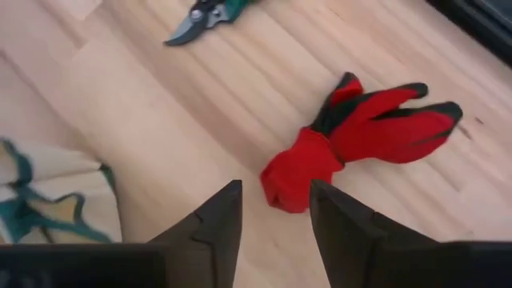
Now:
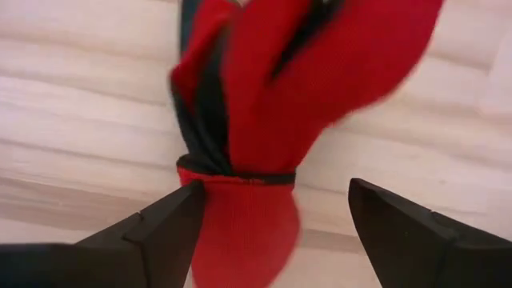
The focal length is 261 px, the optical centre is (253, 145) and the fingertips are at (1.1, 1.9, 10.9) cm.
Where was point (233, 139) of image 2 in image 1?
[336, 132]
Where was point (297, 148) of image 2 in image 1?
[354, 154]
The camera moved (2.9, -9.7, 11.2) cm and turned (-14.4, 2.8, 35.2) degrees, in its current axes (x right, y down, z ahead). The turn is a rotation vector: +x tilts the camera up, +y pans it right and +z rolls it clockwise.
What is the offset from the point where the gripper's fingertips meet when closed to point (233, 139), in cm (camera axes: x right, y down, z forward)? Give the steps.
In image 1: (336, 132)
Lens distortion: small
Without the rotation = (336, 132) rotated by (14.4, -2.8, -35.2) degrees = (284, 23)
Shift in y = 23 - 139 = -116 px
Pixels from centre = 23 - 145 = -122 px
Depth = (focal length · move down - pixels from centre · move ahead) / shift = (261 · (-9.7) - (-122) · 11.2) / (-116) = (-2531.7 - (-1366.4)) / (-116) = -1165.3 / (-116) = 10.0 cm
Right of the camera = (x - centre x) · depth / focal length = (233 - 253) · 10.0 / 261 = -0.8 cm
Down from the camera = (y - centre y) · depth / focal length = (139 - 145) · 10.0 / 261 = -0.2 cm
From the fingertips = (right, down, depth) - fingertips = (-0.8, -0.2, 10.0) - (1.1, 1.9, 10.9) = (-1.9, -2.1, -0.9) cm
Between the fingers? no
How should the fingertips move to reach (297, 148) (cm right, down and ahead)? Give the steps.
In image 1: (354, 154)
Lens distortion: small
Without the rotation = (354, 154) rotated by (14.4, -2.8, -35.2) degrees = (311, 33)
Shift in y = 33 - 148 = -115 px
Pixels from centre = 33 - 145 = -112 px
Depth = (focal length · move down - pixels from centre · move ahead) / shift = (261 · (-9.7) - (-112) · 11.2) / (-115) = (-2531.7 - (-1254.4)) / (-115) = -1277.3 / (-115) = 11.1 cm
Right of the camera = (x - centre x) · depth / focal length = (297 - 253) · 11.1 / 261 = 1.9 cm
Down from the camera = (y - centre y) · depth / focal length = (148 - 145) · 11.1 / 261 = 0.1 cm
From the fingertips = (right, down, depth) - fingertips = (1.9, 0.1, 11.1) - (1.1, 1.9, 10.9) = (0.8, -1.8, 0.2) cm
Between the fingers? maybe
